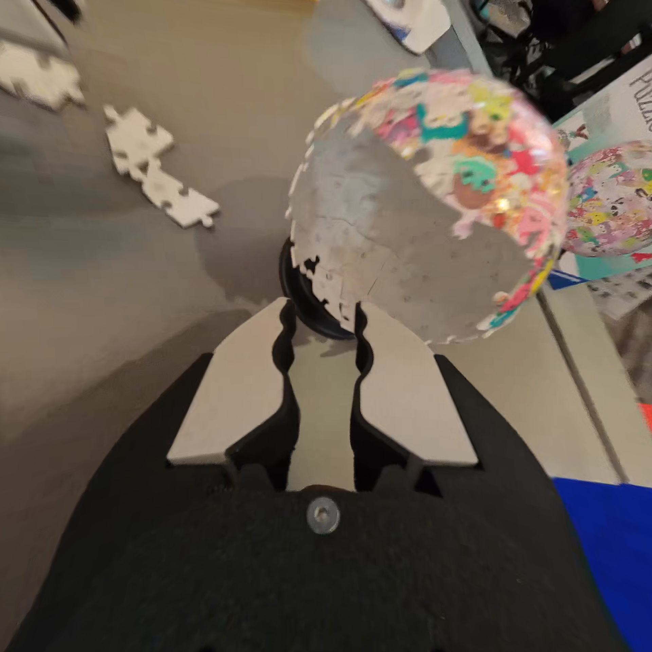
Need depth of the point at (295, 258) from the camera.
About 156 millimeters from the camera.
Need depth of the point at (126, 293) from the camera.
About 138 millimeters from the camera.
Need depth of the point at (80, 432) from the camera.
About 118 millimeters from the camera.
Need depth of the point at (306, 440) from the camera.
About 167 millimeters from the camera.
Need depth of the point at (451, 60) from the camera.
About 374 millimeters from the camera.
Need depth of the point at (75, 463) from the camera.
About 116 millimeters from the camera.
